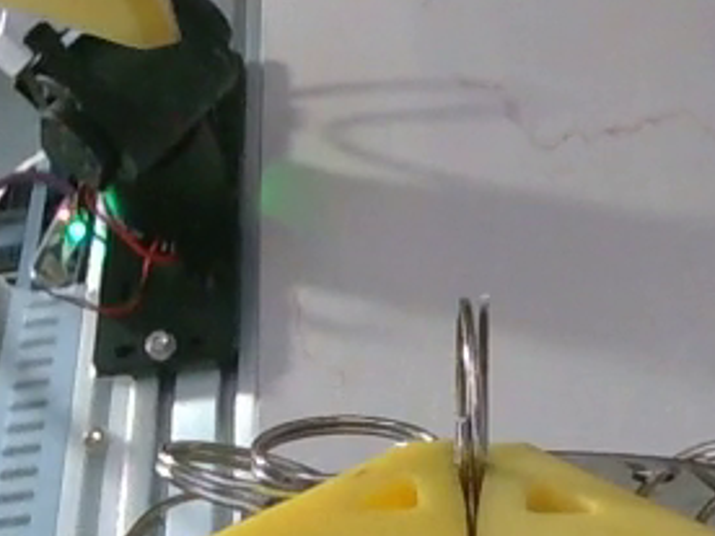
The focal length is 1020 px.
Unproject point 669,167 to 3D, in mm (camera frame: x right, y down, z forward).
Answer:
(164, -53, 520)

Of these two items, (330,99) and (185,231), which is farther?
(330,99)

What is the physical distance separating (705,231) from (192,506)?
0.273 metres

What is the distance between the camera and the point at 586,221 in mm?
512

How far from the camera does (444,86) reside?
1.873 feet

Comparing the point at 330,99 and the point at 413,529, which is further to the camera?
the point at 330,99

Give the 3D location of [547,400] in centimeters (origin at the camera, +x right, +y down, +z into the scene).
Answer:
(8.7, 5.9, 46.8)

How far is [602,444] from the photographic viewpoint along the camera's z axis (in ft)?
1.487

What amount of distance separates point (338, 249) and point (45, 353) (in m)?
0.150

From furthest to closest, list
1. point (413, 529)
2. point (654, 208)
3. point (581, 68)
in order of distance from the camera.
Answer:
point (581, 68)
point (654, 208)
point (413, 529)

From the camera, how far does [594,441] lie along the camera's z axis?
1.491 ft

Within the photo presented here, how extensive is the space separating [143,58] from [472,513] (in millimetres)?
384

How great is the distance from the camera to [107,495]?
1.572 feet

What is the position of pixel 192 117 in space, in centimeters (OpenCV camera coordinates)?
(-7.1, -6.6, 45.0)

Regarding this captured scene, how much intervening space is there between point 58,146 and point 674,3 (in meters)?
0.356

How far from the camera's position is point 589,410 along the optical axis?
1.518 feet

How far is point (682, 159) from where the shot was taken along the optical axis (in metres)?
0.521

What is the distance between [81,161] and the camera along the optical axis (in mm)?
445

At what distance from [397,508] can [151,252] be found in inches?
17.62

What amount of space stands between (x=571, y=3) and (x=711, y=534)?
1.817 feet

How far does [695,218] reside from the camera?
50.3 cm

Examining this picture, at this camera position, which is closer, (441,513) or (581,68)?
(441,513)

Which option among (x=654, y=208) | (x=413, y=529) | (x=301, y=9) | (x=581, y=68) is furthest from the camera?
(x=301, y=9)
